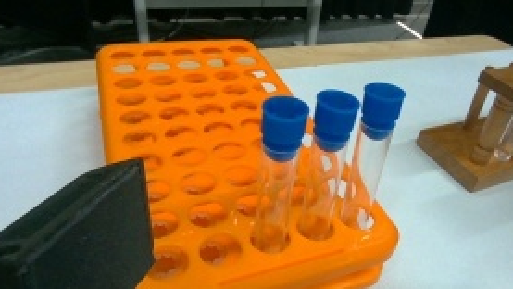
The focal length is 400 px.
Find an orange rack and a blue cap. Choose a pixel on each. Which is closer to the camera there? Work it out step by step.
Orange rack: pixel (186, 89), depth ~ 27.2 cm
Blue cap: pixel (286, 110), depth ~ 14.1 cm
Compare the depths: 14.1 < 27.2
Closer to the camera: blue cap
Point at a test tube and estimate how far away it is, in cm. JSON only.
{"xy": [384, 95], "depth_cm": 15.7}
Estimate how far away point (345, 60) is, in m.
0.522
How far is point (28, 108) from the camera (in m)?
0.315
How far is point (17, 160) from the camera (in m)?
0.267
